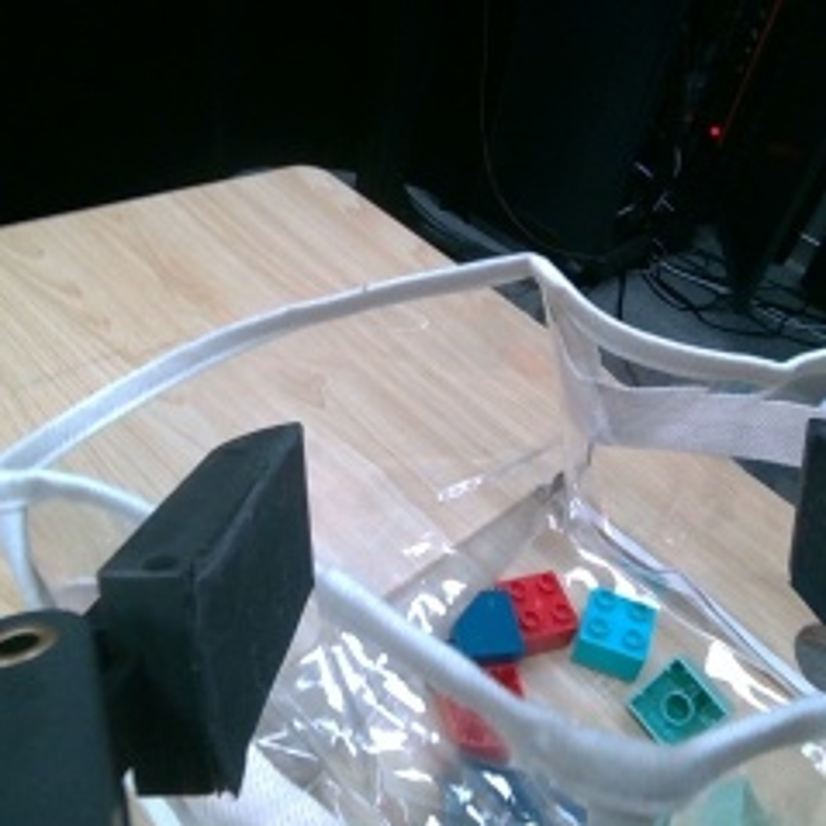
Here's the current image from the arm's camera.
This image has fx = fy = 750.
Would a 1.4 centimetres slot accommodate the block seen at 616,630 widthwise? -> no
